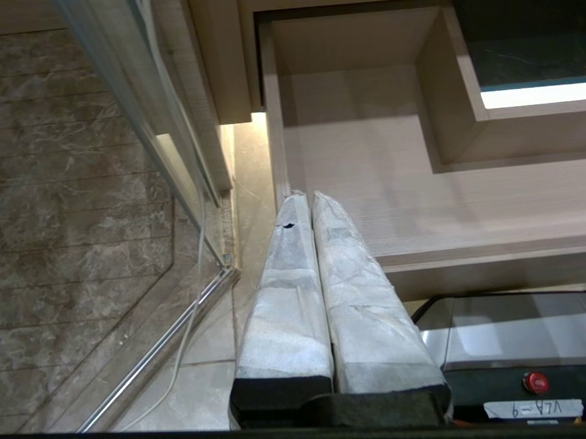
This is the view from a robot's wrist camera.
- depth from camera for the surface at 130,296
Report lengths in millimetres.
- Approximately 715 millimetres.
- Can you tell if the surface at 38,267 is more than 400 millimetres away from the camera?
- Yes.
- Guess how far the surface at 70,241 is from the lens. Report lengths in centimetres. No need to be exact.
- Approximately 75 centimetres.
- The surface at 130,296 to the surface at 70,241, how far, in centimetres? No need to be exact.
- Approximately 17 centimetres.
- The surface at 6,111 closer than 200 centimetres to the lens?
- Yes.
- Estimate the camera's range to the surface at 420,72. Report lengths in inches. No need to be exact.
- Approximately 24 inches.
